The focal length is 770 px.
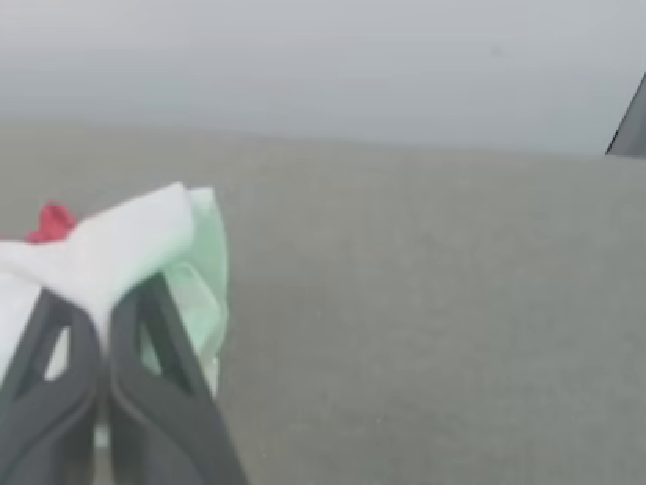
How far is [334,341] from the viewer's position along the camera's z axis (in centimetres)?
41.6

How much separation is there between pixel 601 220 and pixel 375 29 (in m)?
0.229

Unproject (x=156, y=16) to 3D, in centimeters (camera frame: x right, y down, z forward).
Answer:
(-12.8, -18.0, 60.6)

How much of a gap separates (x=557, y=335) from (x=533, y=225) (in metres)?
0.066

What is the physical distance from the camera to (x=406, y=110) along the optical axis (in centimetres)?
69.2

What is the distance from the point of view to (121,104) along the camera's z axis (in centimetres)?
68.9

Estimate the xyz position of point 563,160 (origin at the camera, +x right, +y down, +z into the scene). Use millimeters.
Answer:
(133, -49, 501)

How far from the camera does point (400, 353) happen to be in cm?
41.6

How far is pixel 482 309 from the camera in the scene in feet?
1.430

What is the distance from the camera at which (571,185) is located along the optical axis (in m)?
0.488

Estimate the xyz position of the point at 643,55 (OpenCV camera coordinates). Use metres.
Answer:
(0.228, -0.139, 0.644)

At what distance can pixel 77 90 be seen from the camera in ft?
2.220

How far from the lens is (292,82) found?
666 mm

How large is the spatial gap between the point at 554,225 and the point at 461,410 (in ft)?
0.410

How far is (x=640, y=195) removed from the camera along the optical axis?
19.24 inches
